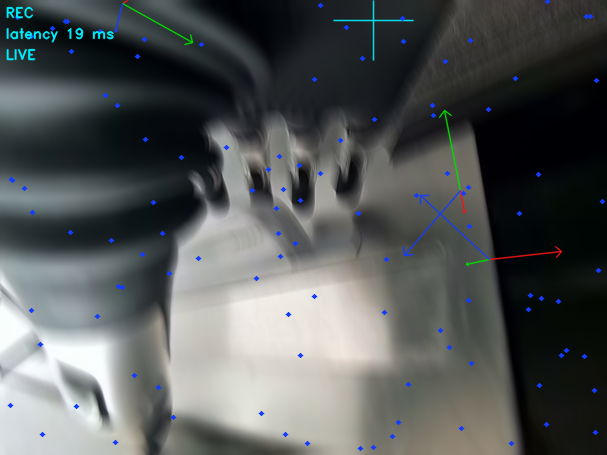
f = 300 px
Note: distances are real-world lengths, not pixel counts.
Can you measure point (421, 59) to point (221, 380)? It's about 14.7 centimetres.
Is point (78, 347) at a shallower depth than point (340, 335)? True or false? True
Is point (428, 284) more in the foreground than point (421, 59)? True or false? False
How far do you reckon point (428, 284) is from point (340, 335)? Somewhere around 4.5 centimetres.
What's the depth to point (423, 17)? Its depth is about 6.5 centimetres.
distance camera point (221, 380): Depth: 14.5 centimetres.
